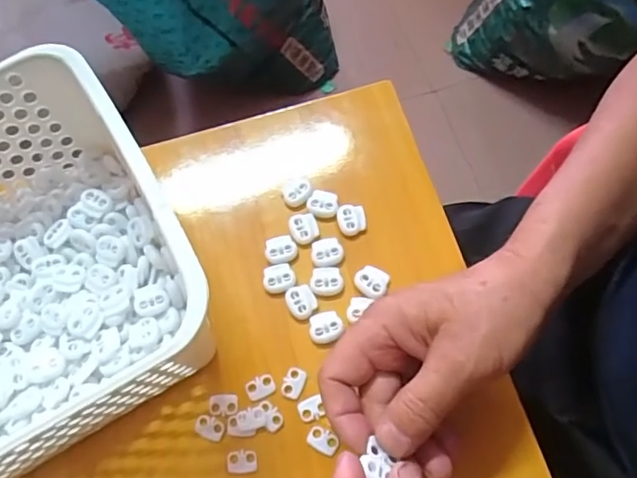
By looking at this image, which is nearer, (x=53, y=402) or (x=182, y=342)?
(x=182, y=342)

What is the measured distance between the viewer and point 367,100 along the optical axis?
0.411 m

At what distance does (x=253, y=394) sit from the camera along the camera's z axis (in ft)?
1.137

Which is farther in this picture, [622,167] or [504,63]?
[504,63]

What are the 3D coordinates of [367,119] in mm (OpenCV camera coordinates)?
(35, -87, 406)

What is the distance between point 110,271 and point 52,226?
59 millimetres

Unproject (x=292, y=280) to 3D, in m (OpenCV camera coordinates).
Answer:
(-0.018, 0.028, 0.369)

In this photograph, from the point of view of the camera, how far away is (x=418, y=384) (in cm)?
27.9

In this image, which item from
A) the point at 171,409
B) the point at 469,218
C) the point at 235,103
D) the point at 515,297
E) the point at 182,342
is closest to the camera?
the point at 182,342

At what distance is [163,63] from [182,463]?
0.639m

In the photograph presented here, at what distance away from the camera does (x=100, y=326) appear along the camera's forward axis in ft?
1.106

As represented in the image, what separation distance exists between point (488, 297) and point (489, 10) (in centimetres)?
81.7

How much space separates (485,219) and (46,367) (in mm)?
356

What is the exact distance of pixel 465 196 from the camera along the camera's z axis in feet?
3.965

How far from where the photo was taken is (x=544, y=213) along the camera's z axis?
313 millimetres

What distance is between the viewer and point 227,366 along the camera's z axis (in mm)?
371

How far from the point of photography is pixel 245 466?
0.332 meters

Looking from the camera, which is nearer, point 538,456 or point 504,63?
point 538,456

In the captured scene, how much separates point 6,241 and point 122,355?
120 millimetres

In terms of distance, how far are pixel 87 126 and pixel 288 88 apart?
668 millimetres

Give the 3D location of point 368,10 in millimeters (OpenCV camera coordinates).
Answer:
(94, -438, 1070)

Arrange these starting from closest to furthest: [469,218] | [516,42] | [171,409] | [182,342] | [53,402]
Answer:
[182,342], [53,402], [171,409], [469,218], [516,42]

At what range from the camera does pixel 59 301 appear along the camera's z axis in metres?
0.348
